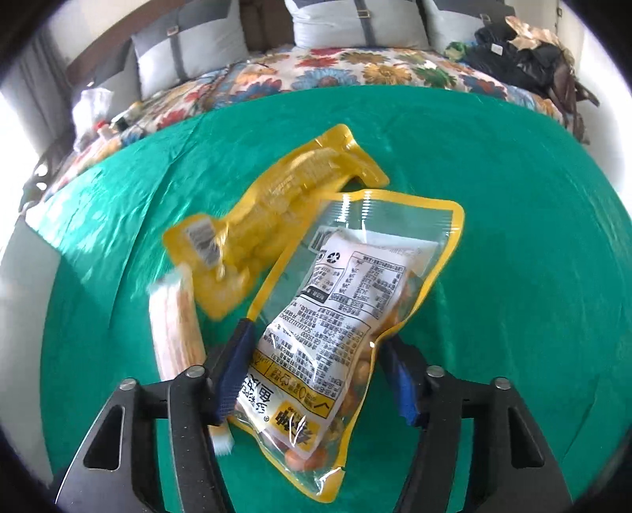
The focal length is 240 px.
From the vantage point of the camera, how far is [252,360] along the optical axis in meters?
0.101

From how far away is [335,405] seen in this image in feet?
0.271

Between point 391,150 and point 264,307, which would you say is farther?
point 391,150

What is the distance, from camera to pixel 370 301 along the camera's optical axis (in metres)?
0.104

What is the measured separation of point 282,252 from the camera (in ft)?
0.467

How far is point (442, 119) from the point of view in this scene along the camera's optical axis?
210mm

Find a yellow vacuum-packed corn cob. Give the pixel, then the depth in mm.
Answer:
[277,205], 151 mm

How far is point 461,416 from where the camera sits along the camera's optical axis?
5.0 cm

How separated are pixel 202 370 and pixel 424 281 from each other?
0.102 metres

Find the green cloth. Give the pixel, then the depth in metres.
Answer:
(514, 237), 0.132 metres

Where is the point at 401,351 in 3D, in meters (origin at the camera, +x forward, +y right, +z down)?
(0.087, 0.035, 0.035)

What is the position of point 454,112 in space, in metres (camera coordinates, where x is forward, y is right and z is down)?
(0.218, 0.172, -0.182)

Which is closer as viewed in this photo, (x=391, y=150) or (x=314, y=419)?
(x=314, y=419)

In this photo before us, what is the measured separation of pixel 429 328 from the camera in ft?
0.381

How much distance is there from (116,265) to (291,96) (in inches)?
11.50

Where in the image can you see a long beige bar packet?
[174, 328]

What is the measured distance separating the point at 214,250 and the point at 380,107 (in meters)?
0.234

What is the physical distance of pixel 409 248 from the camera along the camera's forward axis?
11.7cm

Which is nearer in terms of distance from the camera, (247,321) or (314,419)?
(314,419)

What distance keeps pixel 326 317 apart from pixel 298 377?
2.8 centimetres
